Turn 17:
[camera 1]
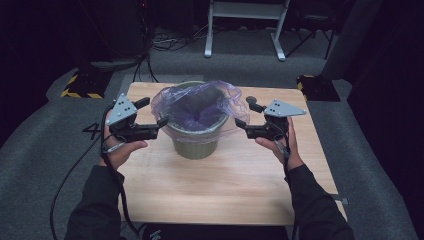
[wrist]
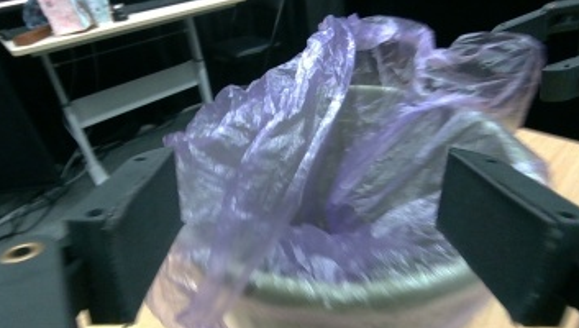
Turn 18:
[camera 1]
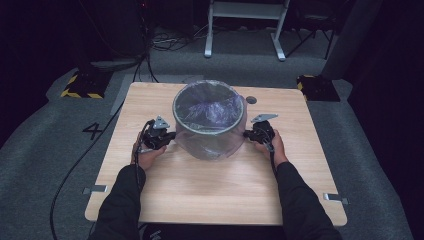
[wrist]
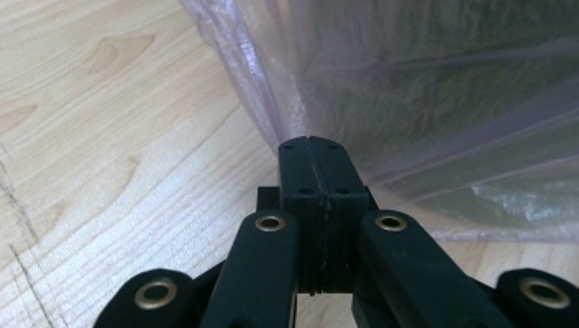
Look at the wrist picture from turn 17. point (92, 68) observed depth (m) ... 1.83
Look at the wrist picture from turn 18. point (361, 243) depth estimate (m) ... 0.07
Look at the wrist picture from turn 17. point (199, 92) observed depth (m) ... 2.31
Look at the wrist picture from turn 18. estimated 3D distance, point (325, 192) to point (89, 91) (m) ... 0.14
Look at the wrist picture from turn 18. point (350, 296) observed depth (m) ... 0.12
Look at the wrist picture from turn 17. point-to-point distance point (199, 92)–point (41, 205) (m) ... 1.11
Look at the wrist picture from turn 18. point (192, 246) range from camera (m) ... 0.13
